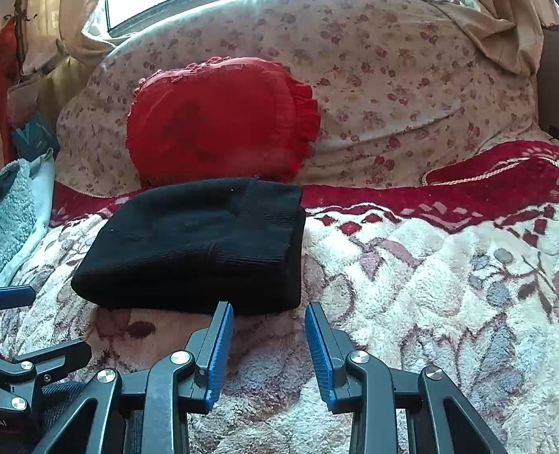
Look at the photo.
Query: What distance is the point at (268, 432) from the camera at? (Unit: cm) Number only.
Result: 11.4
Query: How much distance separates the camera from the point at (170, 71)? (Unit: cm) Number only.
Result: 44.6
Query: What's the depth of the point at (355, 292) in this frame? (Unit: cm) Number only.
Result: 18.8
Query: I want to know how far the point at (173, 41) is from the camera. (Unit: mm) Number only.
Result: 528
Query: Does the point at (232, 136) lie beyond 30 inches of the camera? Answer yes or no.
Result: No
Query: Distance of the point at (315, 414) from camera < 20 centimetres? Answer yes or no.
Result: Yes
